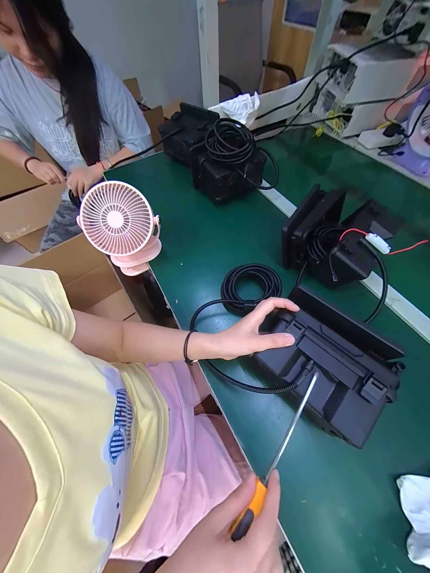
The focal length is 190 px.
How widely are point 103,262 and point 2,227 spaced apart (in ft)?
2.614

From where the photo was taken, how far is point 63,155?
0.760 meters

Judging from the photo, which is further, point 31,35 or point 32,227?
point 32,227

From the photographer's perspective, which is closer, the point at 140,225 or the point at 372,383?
the point at 372,383

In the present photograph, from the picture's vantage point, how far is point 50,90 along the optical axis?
0.651 meters

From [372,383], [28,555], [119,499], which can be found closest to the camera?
[28,555]

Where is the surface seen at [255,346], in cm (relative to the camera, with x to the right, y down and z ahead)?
(5.9, 8.8, 28.1)

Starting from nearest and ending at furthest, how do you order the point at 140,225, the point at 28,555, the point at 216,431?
the point at 28,555, the point at 140,225, the point at 216,431

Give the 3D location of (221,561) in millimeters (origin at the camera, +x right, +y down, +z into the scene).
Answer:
(6, 252, 178)

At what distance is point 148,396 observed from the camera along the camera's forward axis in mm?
383

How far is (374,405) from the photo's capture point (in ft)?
0.819

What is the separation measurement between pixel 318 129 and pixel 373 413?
902mm

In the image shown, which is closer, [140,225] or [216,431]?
[140,225]

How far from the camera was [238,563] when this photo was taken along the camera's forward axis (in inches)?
6.86

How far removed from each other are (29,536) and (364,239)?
53.6cm

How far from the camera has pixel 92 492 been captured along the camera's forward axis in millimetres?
183

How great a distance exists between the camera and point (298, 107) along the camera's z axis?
0.755 m

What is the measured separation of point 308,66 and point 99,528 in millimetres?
1210

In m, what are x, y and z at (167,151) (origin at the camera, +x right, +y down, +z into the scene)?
(-0.164, -0.469, 0.670)

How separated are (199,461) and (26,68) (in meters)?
1.214

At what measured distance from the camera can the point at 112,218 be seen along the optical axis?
406mm

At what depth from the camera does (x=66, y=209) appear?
0.878 metres

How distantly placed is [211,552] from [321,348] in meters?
0.247
